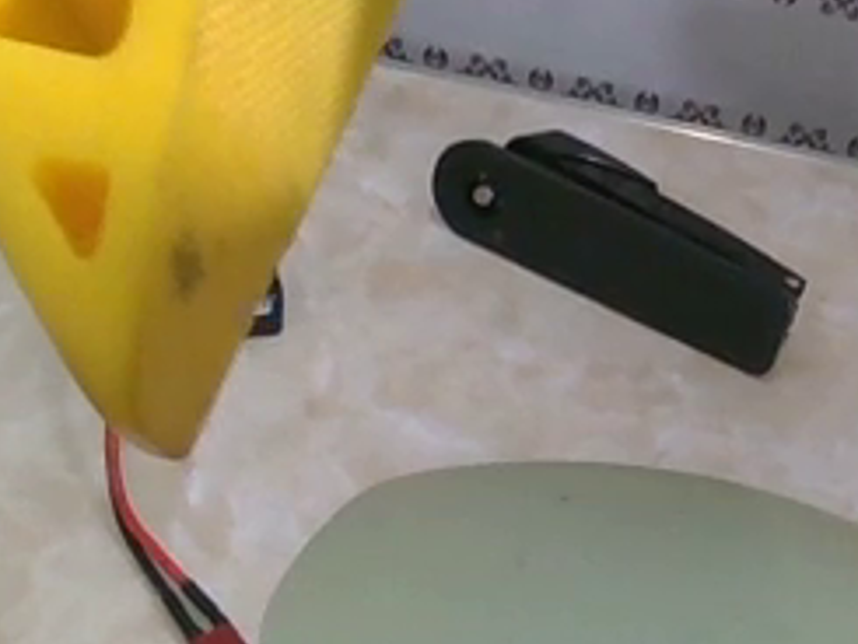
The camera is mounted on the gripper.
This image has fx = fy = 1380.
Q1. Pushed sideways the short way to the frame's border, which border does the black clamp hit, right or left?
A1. right

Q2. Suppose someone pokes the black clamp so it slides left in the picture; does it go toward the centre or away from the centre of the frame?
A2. toward the centre

